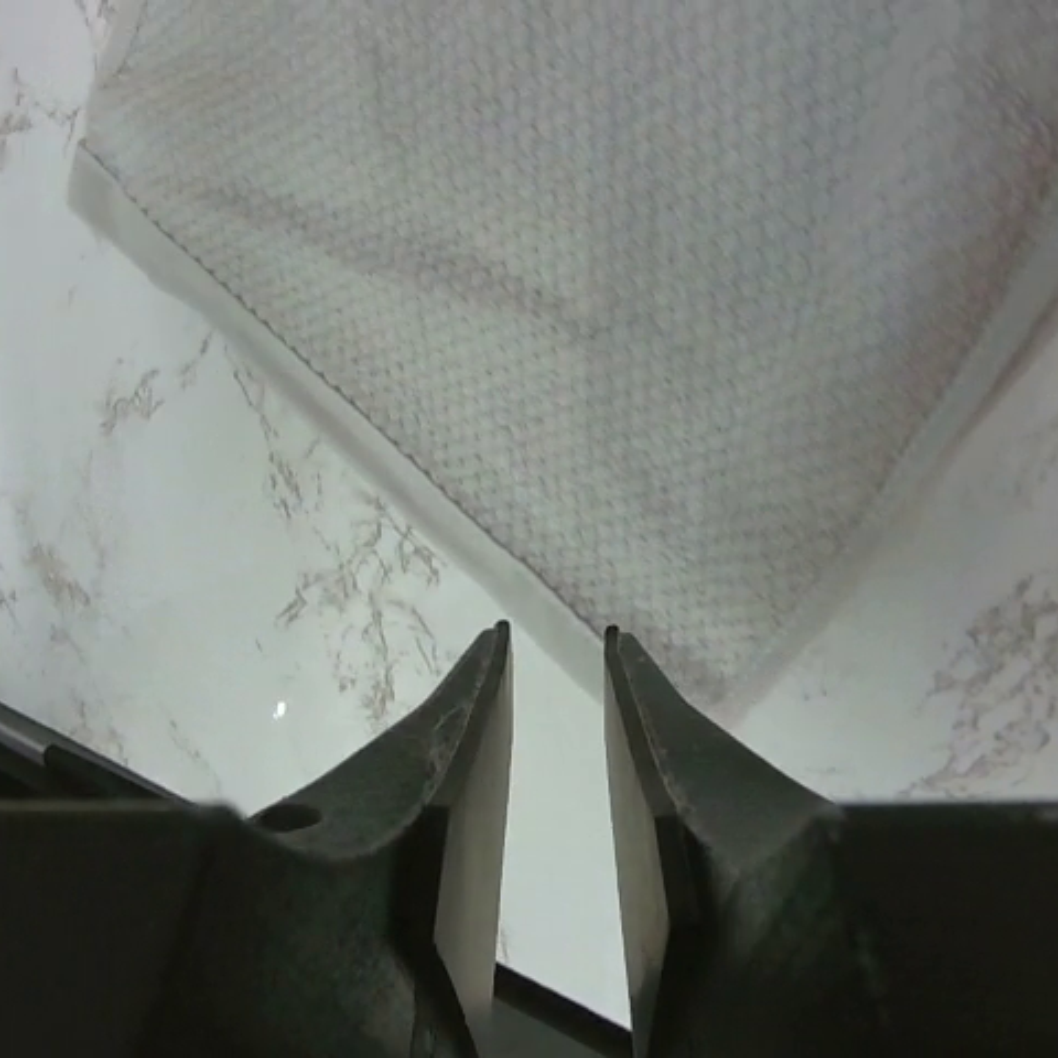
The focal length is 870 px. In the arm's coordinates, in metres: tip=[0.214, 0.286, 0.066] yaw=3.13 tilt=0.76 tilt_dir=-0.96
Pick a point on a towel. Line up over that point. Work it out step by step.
Towel: at (646, 285)
Spot straight below the gripper: (679, 562)
Error right in the image ≈ -0.008 m
Error up in the image ≈ 0.061 m
Image right, in the arm's axes = (cos(yaw), sin(yaw)) = (cos(3.13), sin(3.13)) = (-1.000, 0.012)
Image up, in the arm's axes = (-sin(yaw), cos(yaw)) = (-0.012, -1.000)
Move = error right × image right + error up × image up = -0.008 × (-1.000, 0.012) + 0.061 × (-0.012, -1.000) = (0.007, -0.061) m
Goal = tip + move = (0.214, 0.286) + (0.007, -0.061) = (0.221, 0.225) m
Distance to move = √(0.007² + (-0.061)²) = 0.061 m
Already lined up (within 0.02 m)? 0.061 ≥ 0.02, so no
